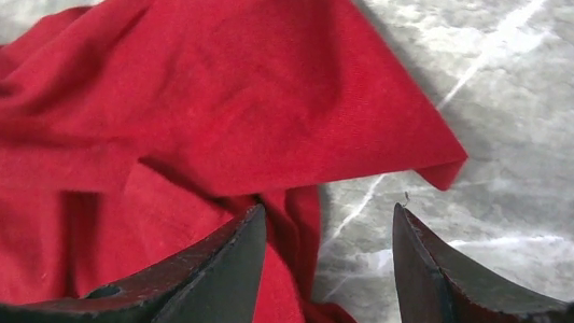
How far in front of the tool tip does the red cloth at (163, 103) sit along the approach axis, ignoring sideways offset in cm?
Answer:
Around 5.5 cm to go.
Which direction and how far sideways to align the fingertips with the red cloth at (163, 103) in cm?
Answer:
Just about 7.3 cm left.
